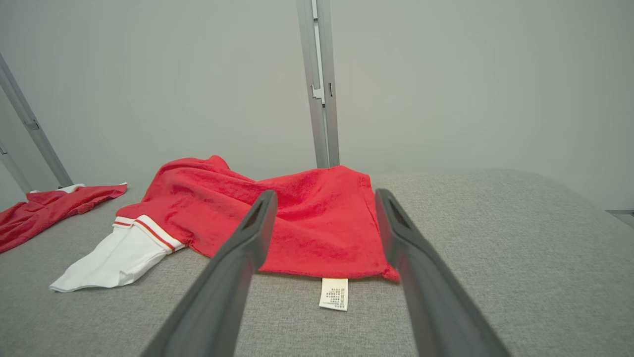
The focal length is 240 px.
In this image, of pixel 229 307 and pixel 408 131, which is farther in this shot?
pixel 408 131

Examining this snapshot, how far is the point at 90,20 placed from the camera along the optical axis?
64.0 cm

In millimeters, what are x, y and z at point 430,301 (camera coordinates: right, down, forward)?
(29, 31, 61)

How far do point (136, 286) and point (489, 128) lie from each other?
816mm

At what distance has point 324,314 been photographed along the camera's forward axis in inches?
8.47

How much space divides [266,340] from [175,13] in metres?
0.768

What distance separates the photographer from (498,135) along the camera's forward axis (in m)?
0.659

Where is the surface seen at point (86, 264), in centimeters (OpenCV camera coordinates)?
(-28.8, 10.9, 29.6)

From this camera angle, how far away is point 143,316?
0.754 ft

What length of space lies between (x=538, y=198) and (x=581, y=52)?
49.9 cm

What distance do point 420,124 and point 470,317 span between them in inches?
27.40

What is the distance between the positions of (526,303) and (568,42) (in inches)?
27.08

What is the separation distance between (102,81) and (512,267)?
1.047m

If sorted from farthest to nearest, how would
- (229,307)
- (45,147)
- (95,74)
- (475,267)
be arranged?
(45,147) → (95,74) → (475,267) → (229,307)

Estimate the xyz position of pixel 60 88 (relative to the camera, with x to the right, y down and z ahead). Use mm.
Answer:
(-818, -288, 741)

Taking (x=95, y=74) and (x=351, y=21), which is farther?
(x=95, y=74)

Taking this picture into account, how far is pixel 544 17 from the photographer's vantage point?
1.735 ft

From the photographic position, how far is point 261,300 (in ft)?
0.762

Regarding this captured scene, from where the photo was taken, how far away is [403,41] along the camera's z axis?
0.595 m

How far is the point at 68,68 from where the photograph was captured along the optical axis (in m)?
0.710

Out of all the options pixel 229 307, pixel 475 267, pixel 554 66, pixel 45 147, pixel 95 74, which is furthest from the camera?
pixel 45 147

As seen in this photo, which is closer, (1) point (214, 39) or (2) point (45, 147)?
(1) point (214, 39)

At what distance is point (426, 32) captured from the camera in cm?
57.9
